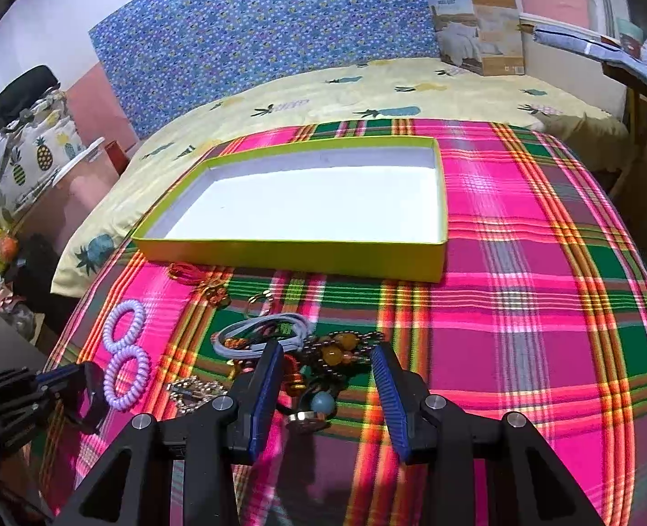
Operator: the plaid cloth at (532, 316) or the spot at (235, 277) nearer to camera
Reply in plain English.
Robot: The plaid cloth at (532, 316) sits closer.
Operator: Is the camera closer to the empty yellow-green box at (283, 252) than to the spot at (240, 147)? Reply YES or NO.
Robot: YES.
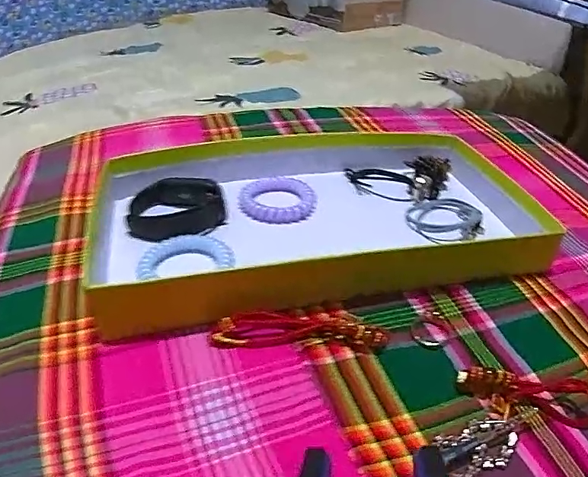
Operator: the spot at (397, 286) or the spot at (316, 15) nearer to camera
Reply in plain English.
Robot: The spot at (397, 286) sits closer.
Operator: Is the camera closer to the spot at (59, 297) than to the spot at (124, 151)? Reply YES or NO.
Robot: YES.
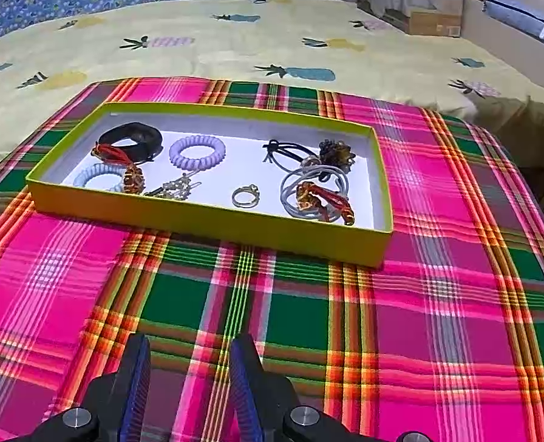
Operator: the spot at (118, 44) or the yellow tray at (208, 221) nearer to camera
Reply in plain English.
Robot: The yellow tray at (208, 221) sits closer.
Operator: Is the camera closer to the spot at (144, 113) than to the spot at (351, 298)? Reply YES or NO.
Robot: NO.
